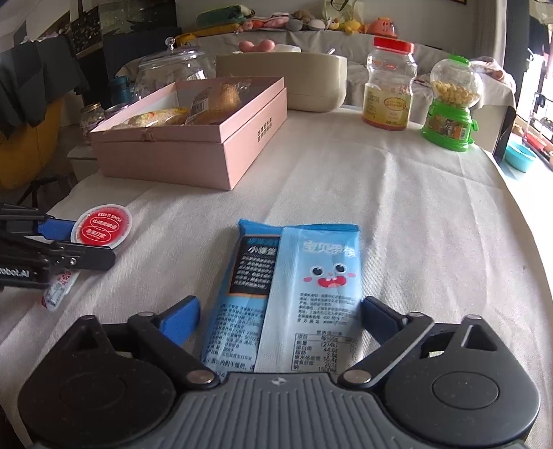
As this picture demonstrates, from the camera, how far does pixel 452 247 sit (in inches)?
7.37

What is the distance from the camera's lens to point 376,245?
192 millimetres

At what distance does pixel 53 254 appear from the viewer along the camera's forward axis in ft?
0.444

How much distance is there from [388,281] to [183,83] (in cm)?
42.3

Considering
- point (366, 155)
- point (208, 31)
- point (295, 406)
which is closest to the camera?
point (295, 406)

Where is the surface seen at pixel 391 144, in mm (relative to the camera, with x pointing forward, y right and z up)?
(330, 157, 111)

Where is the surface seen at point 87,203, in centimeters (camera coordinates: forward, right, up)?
(25.6, -22.3, 2.8)

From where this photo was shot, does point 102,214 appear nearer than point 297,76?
Yes

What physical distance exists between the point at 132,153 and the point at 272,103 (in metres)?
0.181

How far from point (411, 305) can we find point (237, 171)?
0.645ft

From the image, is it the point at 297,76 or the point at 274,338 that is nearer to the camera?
the point at 274,338

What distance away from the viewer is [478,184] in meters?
0.261

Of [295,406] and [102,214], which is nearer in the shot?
[295,406]

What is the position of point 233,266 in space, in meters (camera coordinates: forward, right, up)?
(0.162, -0.026, -0.026)

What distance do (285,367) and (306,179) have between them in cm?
19.0

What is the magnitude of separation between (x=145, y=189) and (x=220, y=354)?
21.5 centimetres

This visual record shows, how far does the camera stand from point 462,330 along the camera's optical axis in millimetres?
65

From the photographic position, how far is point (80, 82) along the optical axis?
1.051m

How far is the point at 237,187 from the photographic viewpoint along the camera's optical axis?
257 mm

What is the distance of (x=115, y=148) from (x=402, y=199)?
12.49 inches

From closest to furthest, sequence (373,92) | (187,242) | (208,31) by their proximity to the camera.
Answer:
(187,242) < (373,92) < (208,31)

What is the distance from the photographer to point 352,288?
0.482 ft

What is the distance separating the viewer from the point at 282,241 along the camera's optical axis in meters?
0.175
